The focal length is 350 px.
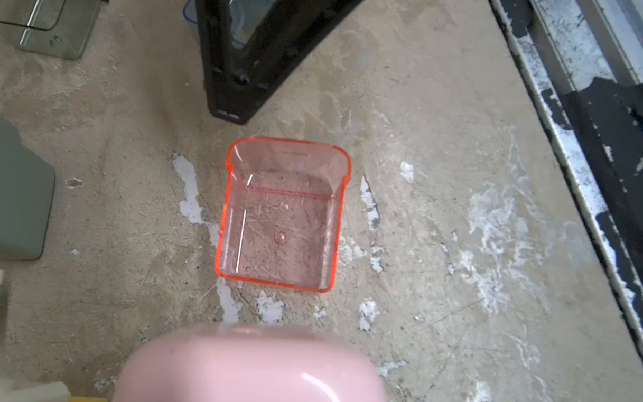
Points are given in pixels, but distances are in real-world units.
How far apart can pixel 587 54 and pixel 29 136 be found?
1.035 ft

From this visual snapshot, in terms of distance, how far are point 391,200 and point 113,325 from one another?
0.154m

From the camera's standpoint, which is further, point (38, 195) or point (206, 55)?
point (38, 195)

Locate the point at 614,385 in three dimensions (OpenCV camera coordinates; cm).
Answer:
(12.3, 7.6, 17.3)

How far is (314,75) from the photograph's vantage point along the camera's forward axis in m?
0.214

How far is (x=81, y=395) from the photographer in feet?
0.478

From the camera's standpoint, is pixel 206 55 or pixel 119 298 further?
pixel 119 298

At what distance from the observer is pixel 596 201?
0.658 ft

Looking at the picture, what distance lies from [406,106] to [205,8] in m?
0.132

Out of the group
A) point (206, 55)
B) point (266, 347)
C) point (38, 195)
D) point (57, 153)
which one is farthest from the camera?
point (57, 153)

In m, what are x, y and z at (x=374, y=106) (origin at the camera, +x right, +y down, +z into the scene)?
(0.026, -0.047, 0.210)

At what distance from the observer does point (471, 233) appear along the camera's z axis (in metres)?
0.190

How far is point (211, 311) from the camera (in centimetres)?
16.5

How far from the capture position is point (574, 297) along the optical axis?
0.184 meters

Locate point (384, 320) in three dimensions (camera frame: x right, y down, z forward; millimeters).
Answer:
(28, 53, 172)

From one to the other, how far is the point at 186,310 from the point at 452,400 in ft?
0.418

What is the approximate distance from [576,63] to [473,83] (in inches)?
2.08

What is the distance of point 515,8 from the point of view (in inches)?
9.32

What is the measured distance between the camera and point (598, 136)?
0.696 ft

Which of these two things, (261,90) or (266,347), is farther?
(261,90)

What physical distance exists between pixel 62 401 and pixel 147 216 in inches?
3.59

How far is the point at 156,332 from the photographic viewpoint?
159mm

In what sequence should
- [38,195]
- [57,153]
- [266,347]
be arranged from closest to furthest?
[266,347], [38,195], [57,153]
